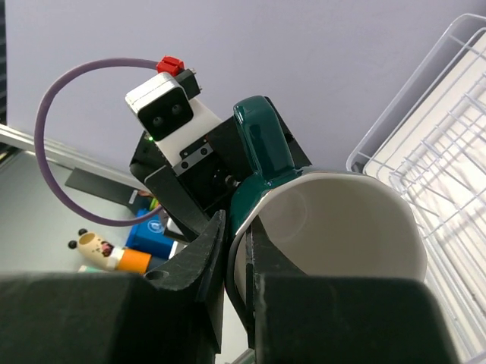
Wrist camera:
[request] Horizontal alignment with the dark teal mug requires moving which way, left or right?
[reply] right
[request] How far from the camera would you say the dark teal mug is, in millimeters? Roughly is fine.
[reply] around 174 mm
